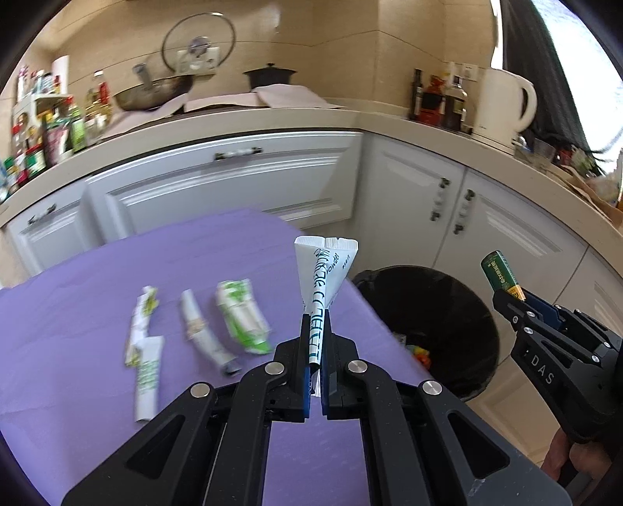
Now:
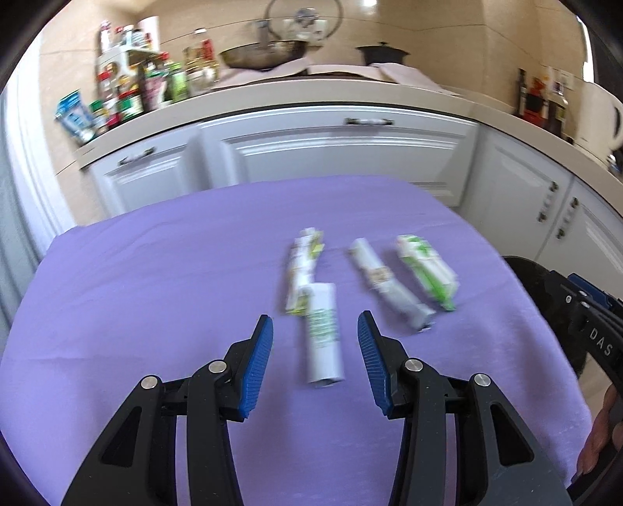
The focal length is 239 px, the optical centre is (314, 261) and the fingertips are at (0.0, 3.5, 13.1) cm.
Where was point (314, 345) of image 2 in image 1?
[138, 392]
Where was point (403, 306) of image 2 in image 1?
[207, 356]
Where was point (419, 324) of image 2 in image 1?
[218, 371]
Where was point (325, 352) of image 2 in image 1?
[144, 398]
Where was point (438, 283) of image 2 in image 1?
[243, 329]
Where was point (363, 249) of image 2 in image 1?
[188, 301]
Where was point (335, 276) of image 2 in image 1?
[166, 328]
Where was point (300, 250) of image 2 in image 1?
[137, 309]
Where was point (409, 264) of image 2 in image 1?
[222, 311]
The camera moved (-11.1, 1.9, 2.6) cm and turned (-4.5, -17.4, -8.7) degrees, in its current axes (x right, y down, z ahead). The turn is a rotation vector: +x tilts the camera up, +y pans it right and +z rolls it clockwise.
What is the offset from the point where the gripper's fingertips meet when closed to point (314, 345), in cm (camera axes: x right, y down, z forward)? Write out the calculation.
Same point in image 1: (138, 392)
Lens distortion: too large to triangulate
Depth: about 15.4 cm
Right of the camera: about 0.0 cm
Down from the camera: about 5.7 cm
Offset = (right, down, depth) - fingertips = (0.0, 5.7, 15.4) - (0.0, 3.5, 13.1) = (0.0, 2.2, 2.3) cm
Is that point where the fingertips would close? no
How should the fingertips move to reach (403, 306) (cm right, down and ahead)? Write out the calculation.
Same point in image 1: (207, 356)
Lens distortion: too large to triangulate
Depth: about 17.6 cm
Right of the camera: about 7.0 cm
Down from the camera: about 3.6 cm
Offset = (right, down, depth) - fingertips = (7.0, 3.6, 17.6) - (0.0, 3.5, 13.1) = (7.0, 0.1, 4.5) cm
Is that point where the fingertips would close? no
